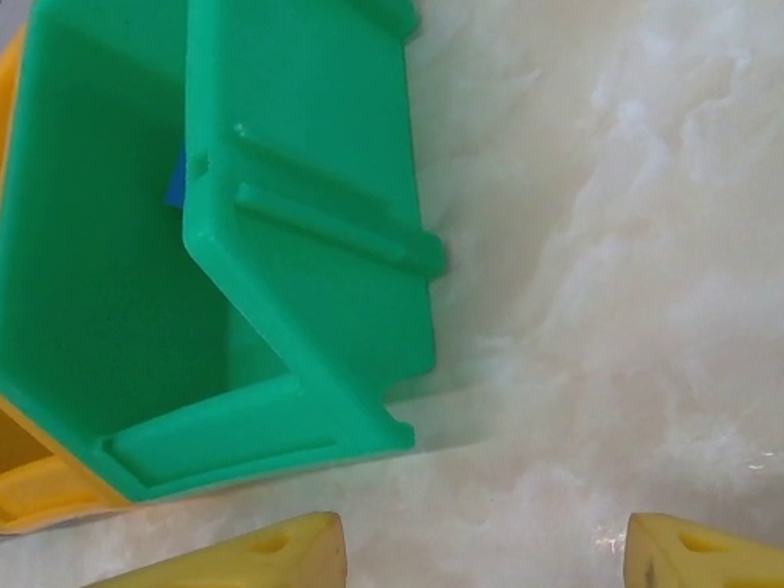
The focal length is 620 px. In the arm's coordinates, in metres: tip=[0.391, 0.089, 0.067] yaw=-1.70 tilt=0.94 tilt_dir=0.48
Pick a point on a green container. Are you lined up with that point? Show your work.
Green container: pixel (222, 340)
Where the gripper would land if lowered straight down: (640, 523)
Gap right in the picture ≈ -0.161 m
Gap up in the picture ≈ 0.063 m
Picture right, in the arm's axes = (cos(yaw), sin(yaw)) = (cos(-1.70), sin(-1.70)) = (-0.129, -0.992)
Picture up, in the arm's axes = (-sin(yaw), cos(yaw)) = (0.992, -0.129)
Move = gap right · picture right + gap up · picture up = -0.161 · (-0.129, -0.992) + 0.063 · (0.992, -0.129) = (0.083, 0.152) m
Target = tip + move = (0.391, 0.089) + (0.083, 0.152) = (0.474, 0.241) m
Length of the move = √(0.083² + 0.152²) = 0.173 m
Lined up (within 0.02 m)? 0.173 ≥ 0.02, so no
